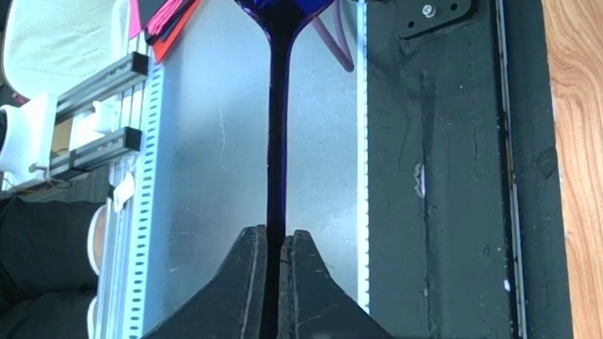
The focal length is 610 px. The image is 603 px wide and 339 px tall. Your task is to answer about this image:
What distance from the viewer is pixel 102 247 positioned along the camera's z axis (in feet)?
2.75

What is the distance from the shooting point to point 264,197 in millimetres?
615

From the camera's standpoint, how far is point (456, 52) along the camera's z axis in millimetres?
482

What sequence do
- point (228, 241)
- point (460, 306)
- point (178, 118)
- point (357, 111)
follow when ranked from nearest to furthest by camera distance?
1. point (460, 306)
2. point (357, 111)
3. point (228, 241)
4. point (178, 118)

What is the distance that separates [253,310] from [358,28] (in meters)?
0.49

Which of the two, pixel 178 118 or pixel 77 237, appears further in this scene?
pixel 77 237

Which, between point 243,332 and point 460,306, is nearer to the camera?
point 243,332

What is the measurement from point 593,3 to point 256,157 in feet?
1.12

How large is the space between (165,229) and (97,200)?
0.23 m

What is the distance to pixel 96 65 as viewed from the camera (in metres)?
1.47

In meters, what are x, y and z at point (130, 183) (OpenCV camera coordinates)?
(-0.231, 0.019, 0.815)

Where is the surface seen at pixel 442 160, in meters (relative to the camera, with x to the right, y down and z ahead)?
(0.107, -0.007, 0.470)

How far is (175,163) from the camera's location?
748 mm

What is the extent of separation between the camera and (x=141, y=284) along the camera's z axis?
74.9 cm

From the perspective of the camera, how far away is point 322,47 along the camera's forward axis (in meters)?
0.60

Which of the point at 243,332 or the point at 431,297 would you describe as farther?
the point at 431,297

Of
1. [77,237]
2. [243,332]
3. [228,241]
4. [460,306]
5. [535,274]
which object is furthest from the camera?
[77,237]

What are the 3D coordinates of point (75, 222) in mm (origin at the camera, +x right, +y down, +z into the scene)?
(-338, 79, 892)

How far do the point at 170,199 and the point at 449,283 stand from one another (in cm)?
39.8

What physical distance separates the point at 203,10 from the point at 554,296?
0.56m

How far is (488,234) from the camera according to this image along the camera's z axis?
43.3 centimetres

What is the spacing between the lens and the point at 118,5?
4.916 ft

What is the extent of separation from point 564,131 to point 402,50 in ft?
0.53
